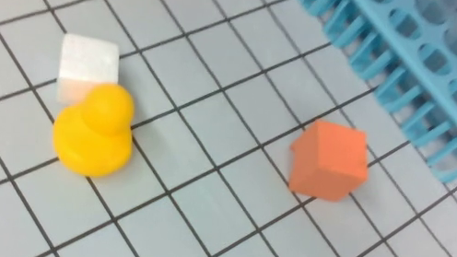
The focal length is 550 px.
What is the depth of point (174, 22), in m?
0.393
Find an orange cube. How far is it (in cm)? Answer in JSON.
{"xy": [328, 158], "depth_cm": 34.0}
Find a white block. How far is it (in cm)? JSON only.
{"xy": [87, 64], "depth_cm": 32.7}
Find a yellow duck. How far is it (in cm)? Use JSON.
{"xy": [94, 132], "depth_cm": 31.3}
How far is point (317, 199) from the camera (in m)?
0.368
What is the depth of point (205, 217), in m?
0.342
